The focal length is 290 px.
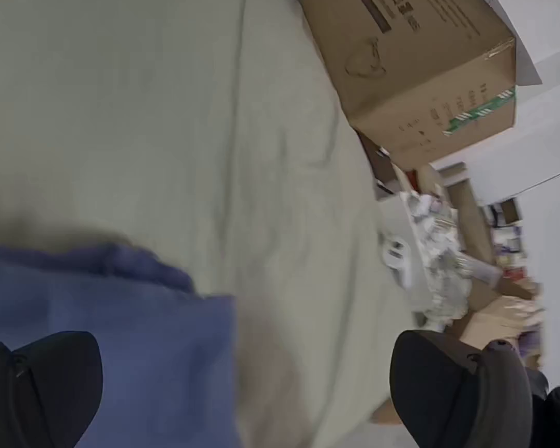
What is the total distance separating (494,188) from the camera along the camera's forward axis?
7.884 feet

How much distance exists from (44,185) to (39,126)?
0.150 feet

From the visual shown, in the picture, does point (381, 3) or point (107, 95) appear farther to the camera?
point (381, 3)

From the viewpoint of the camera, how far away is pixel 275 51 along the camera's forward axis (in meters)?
0.495

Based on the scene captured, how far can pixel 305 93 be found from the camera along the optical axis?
21.10 inches

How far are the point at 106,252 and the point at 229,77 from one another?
27.9 centimetres

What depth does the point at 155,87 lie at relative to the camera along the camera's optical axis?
24.6cm

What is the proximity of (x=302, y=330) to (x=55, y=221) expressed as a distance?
0.272 metres

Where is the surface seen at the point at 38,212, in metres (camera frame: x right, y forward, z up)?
(-0.153, 0.145, 0.005)

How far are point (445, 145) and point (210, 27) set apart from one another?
33.45 inches

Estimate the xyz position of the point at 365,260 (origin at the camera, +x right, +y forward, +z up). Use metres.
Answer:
(0.157, 0.524, -0.068)

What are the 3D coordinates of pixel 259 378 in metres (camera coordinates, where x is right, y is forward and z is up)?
(-0.016, 0.256, -0.147)

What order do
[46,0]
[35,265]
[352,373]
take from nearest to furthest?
[35,265]
[46,0]
[352,373]

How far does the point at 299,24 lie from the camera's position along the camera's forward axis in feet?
2.256

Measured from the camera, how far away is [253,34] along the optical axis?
1.454 ft

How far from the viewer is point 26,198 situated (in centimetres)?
14.0

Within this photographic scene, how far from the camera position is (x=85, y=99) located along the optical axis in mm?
185

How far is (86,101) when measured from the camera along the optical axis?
0.185 m

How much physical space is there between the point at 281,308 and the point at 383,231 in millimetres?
405

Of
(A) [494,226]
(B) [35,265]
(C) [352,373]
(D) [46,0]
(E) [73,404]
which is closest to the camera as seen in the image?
(E) [73,404]

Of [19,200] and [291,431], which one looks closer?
[19,200]

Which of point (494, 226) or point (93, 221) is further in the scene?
point (494, 226)
